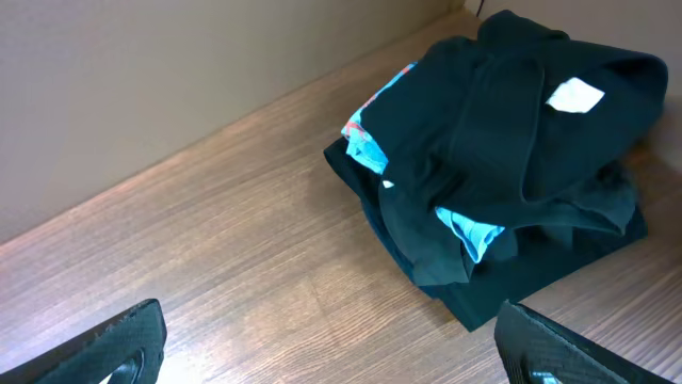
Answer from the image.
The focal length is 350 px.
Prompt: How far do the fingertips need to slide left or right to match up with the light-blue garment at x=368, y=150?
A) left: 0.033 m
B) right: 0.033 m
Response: B

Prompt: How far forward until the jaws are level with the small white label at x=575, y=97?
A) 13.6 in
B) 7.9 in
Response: B

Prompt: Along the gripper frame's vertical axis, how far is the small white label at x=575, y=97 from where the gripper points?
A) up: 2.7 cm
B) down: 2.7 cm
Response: A

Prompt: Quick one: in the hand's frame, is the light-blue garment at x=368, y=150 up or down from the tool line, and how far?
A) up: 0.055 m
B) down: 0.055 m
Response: B

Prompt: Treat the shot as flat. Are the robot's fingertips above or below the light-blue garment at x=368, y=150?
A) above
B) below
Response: B

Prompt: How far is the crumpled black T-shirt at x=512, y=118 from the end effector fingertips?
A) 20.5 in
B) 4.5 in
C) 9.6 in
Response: C

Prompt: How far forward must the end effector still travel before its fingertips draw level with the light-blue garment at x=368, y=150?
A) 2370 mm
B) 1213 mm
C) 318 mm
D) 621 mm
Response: C

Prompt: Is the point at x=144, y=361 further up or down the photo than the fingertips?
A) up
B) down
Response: B

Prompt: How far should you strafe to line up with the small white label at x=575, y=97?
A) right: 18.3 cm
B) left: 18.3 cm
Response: A

